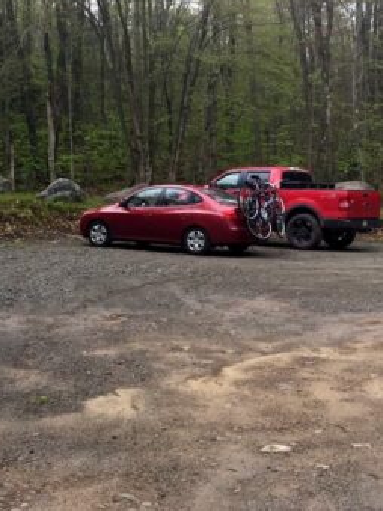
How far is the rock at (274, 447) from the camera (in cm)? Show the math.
Opposite edges: (261, 448), (292, 448)
Real span ≈ 19.9 cm
Apparent span = 292 − 261 = 31 px
Focal length ≈ 690 px
Distance = focal length × real span / apparent span = 690 × 19.9 / 31 = 442.9 cm
